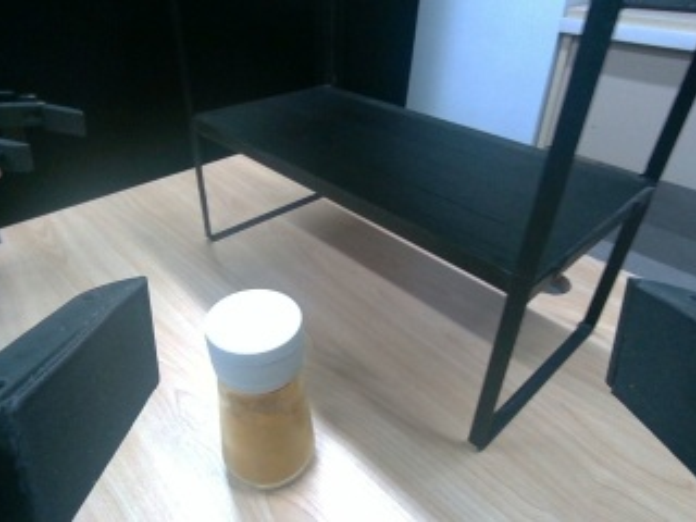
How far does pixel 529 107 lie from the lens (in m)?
1.678

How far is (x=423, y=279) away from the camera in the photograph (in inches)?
24.24

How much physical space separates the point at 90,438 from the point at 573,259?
1.113ft

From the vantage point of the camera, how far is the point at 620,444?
41.2 centimetres

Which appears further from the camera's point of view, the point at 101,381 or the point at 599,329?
the point at 599,329

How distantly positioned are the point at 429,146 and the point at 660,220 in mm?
1397

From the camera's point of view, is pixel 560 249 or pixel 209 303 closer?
pixel 560 249

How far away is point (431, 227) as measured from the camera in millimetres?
360

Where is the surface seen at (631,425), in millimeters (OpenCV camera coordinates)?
(256, 148, 429)

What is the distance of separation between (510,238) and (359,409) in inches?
8.39

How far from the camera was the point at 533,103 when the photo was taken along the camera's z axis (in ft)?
5.449

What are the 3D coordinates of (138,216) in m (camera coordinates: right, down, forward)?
(-0.343, -0.073, 0.765)

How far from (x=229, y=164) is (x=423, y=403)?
66.6cm

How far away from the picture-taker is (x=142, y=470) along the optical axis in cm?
39.0

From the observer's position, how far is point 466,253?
33.2cm

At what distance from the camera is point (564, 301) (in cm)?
57.8

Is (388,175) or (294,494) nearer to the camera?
(294,494)
